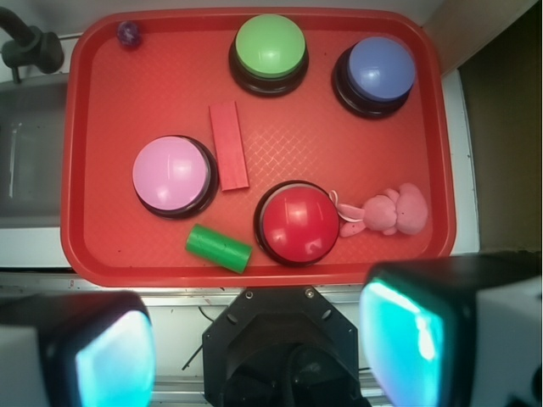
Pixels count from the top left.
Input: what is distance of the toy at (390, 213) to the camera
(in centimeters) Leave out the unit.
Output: 27.5
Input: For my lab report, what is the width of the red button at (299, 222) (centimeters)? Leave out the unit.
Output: 8.4
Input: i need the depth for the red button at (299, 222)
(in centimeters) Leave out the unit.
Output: 26.3
